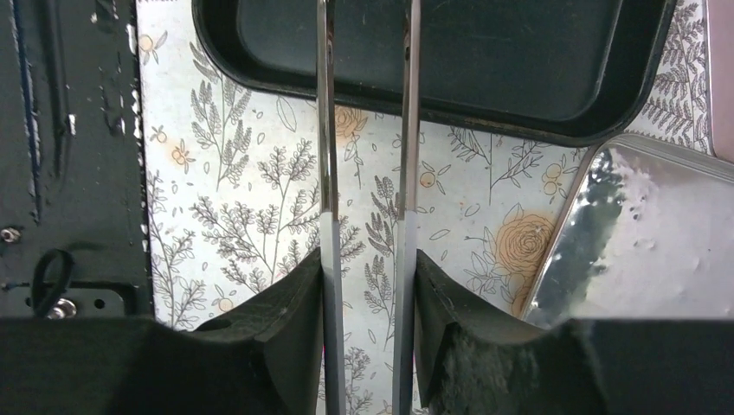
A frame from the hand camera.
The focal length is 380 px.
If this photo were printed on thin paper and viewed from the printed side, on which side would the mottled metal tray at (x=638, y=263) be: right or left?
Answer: right
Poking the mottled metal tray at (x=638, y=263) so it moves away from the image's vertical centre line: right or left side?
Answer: left
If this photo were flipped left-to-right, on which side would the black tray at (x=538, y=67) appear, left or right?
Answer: left
